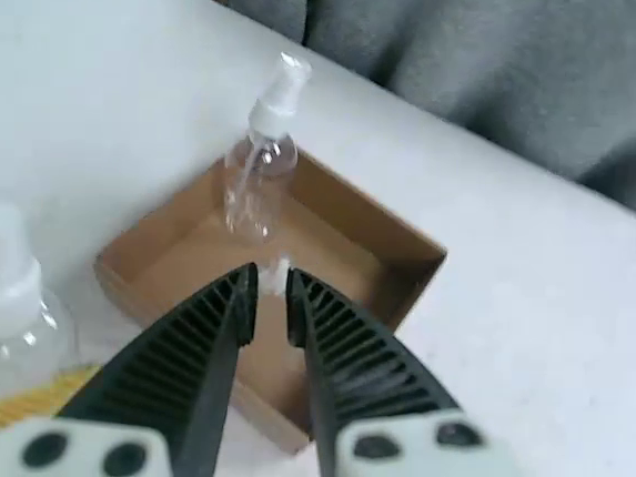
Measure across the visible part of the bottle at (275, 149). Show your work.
Real size: about 3.6 cm
Edge pixels: (242, 139), (296, 156)
Size in the image = sqrt((296 - 242)^2 + (156 - 139)^2) = 57 px
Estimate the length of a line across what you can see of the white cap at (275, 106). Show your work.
Real size: about 4.7 cm
Edge pixels: (262, 134), (300, 59)
Size in the image = sqrt((300 - 262)^2 + (134 - 59)^2) = 84 px
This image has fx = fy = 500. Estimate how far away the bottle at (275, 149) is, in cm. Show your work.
Distance from the camera = focal length * real size / size in the image = 500 * 3.6 / 57 = 31.6 cm
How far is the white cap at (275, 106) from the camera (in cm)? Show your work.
Distance from the camera = focal length * real size / size in the image = 500 * 4.7 / 84 = 28.0 cm
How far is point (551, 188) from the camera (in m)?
0.471
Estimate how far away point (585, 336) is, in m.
0.390
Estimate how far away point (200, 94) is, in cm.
45.6
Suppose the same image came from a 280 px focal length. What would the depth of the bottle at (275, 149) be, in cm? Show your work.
Distance from the camera = focal length * real size / size in the image = 280 * 3.6 / 57 = 17.7 cm
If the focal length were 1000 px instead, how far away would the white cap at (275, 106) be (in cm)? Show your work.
Distance from the camera = focal length * real size / size in the image = 1000 * 4.7 / 84 = 56.0 cm
